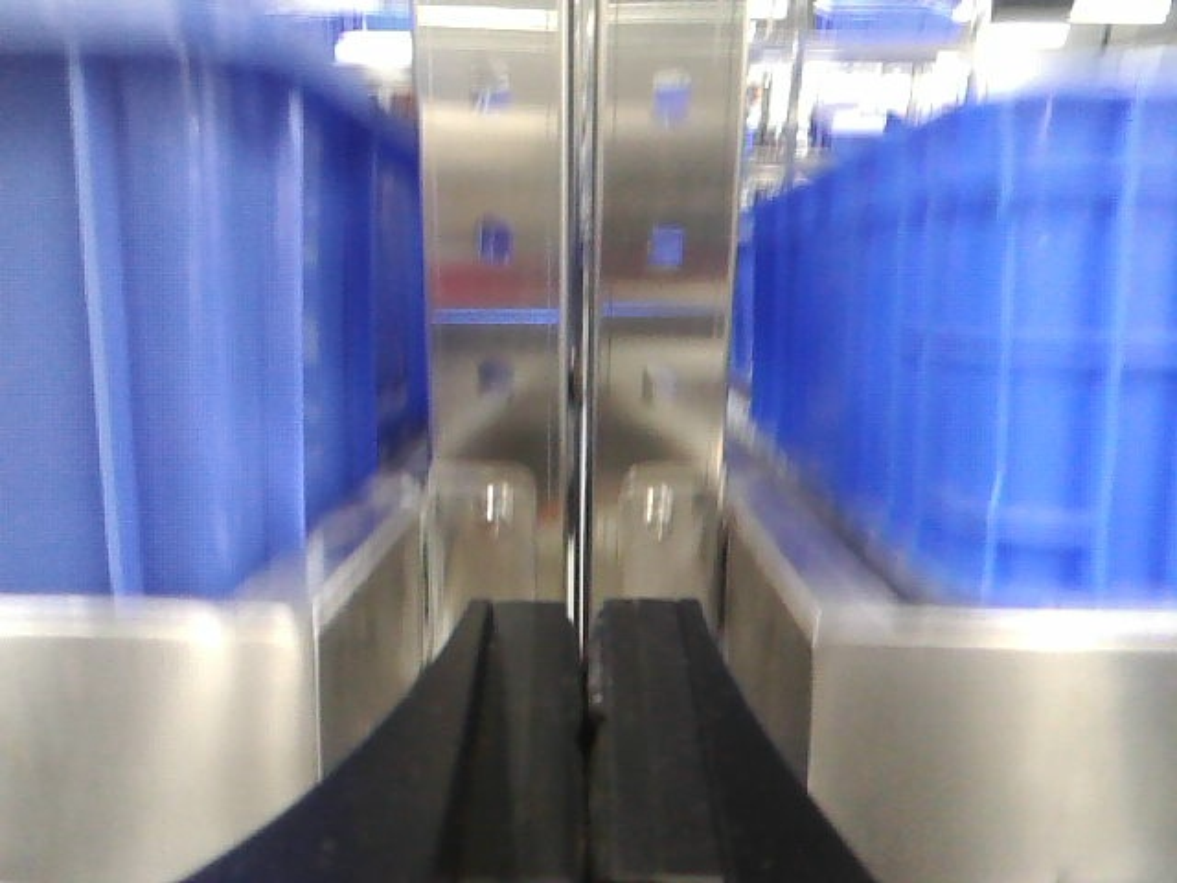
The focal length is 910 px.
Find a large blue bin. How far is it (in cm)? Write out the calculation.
Pixel: (986, 271)
Opposite edges: (964, 109), (964, 600)
Size in pixels = 600 - 109 = 491 px
Real size: about 14.7 cm
Depth = focal length * real size / size in pixels = 910 * 14.7 / 491 = 27.2 cm
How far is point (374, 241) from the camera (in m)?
0.29
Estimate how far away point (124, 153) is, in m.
0.23
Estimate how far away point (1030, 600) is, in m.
0.26
